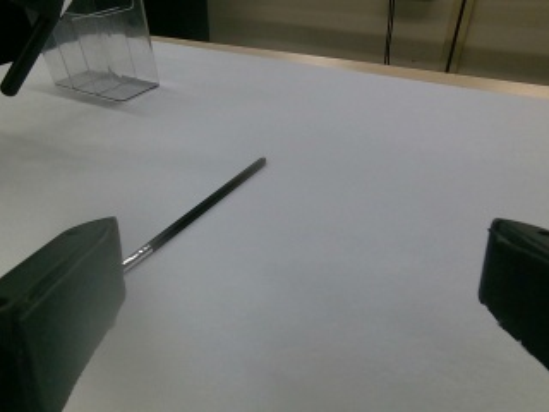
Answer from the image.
[request] Which is the closer of the two, pixel (x=211, y=60) or pixel (x=64, y=122)?
[reply] Pixel (x=64, y=122).
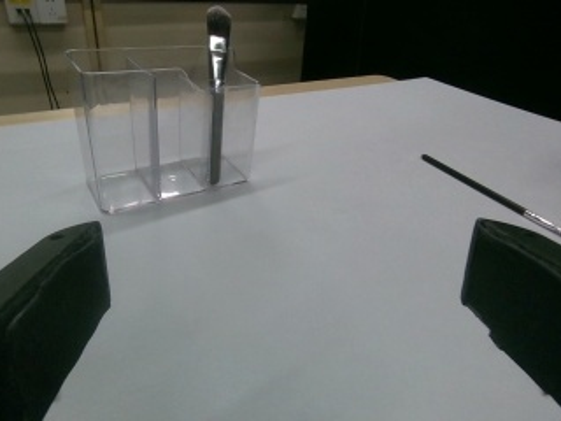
[request] Which is the closer of the two, pixel (x=65, y=164) or pixel (x=383, y=285)?
[reply] Pixel (x=383, y=285).
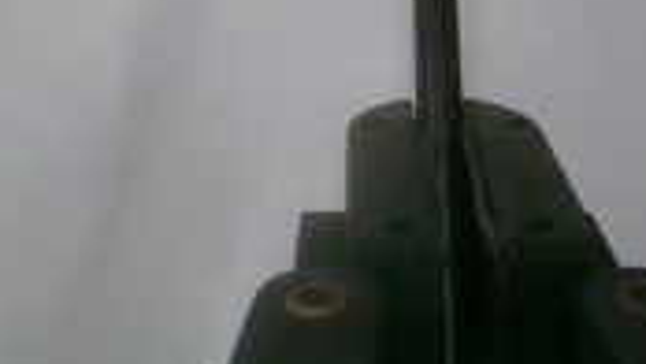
[request] Which is the closer of the two, pixel (x=46, y=358) or pixel (x=514, y=169)?
[reply] Pixel (x=514, y=169).
